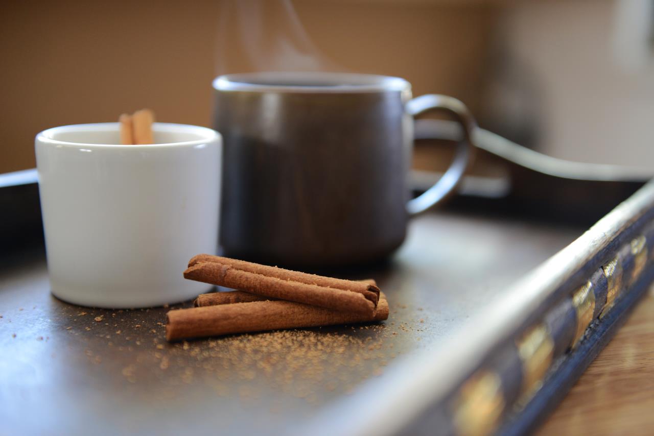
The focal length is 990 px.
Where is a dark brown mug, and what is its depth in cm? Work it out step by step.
Pixel: (323, 165)
Edge pixels: (223, 178), (470, 145)
Size in pixels = sqrt((470 - 223)**2 + (178 - 145)**2) = 249 px
True size ~ 10.4 cm
Depth = focal length * true size / size in pixels = 990 * 10.4 / 249 = 41.3 cm
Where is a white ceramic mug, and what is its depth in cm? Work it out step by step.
Pixel: (127, 212)
Edge pixels: (61, 298), (193, 125)
Size in pixels = sqrt((193 - 61)**2 + (298 - 125)**2) = 218 px
True size ~ 8.2 cm
Depth = focal length * true size / size in pixels = 990 * 8.2 / 218 = 37.2 cm
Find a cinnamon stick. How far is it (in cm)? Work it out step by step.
Pixel: (259, 318)
Edge pixels: (167, 322), (387, 310)
Size in pixels = sqrt((387 - 167)**2 + (322 - 310)**2) = 220 px
True size ~ 7.9 cm
Depth = focal length * true size / size in pixels = 990 * 7.9 / 220 = 35.5 cm
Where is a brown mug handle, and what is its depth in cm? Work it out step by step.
Pixel: (460, 150)
Edge pixels: (436, 204), (449, 97)
Size in pixels = sqrt((449 - 436)**2 + (204 - 97)**2) = 108 px
True size ~ 5.2 cm
Depth = focal length * true size / size in pixels = 990 * 5.2 / 108 = 47.7 cm
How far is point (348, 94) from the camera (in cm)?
40.6
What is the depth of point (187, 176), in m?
0.381
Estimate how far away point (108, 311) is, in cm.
37.6
